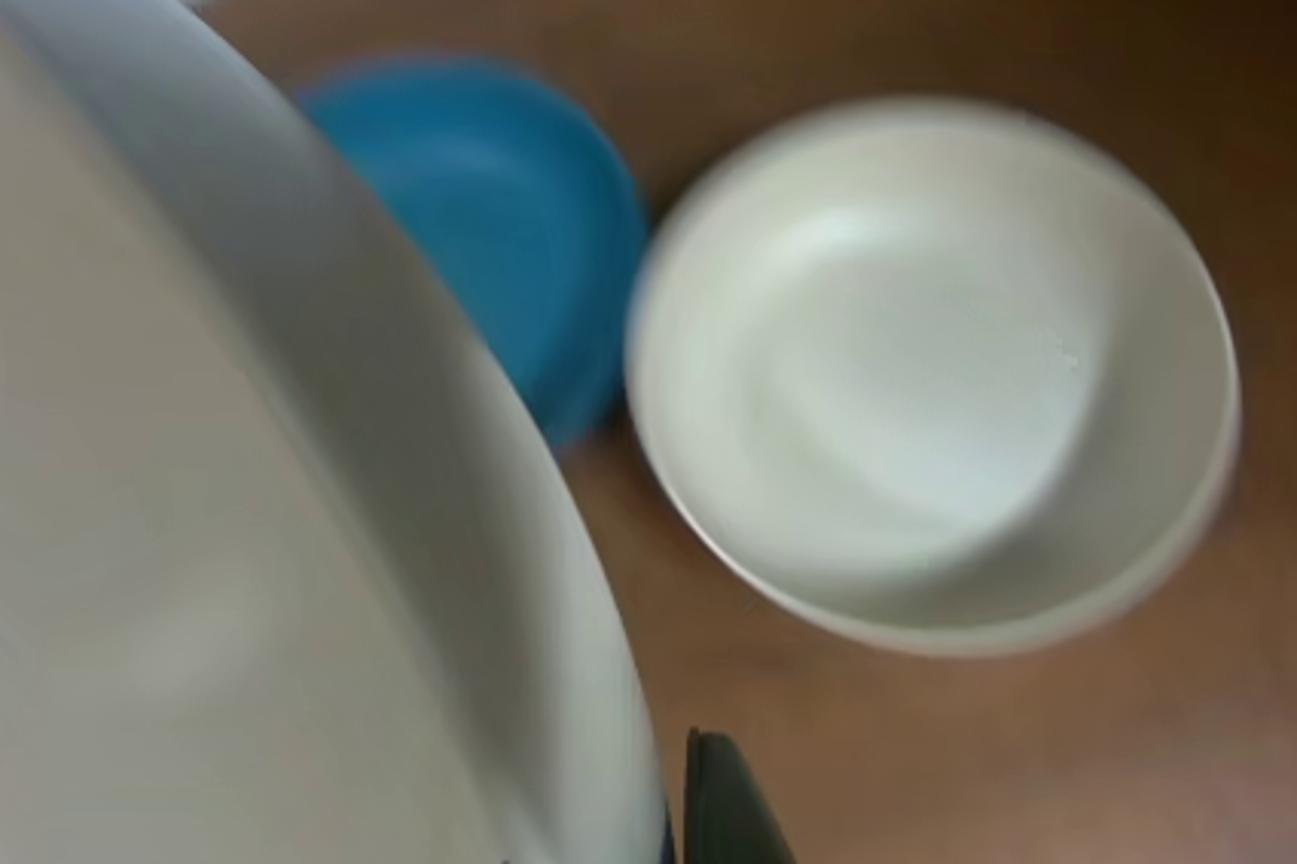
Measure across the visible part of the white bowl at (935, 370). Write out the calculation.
Actual size ≈ 20.9 cm
Edges: (630, 375), (1234, 375)
Size in pixels = 1234 - 630 = 604 px
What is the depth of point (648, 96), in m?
0.466
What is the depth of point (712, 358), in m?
0.389
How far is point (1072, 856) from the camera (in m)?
0.327
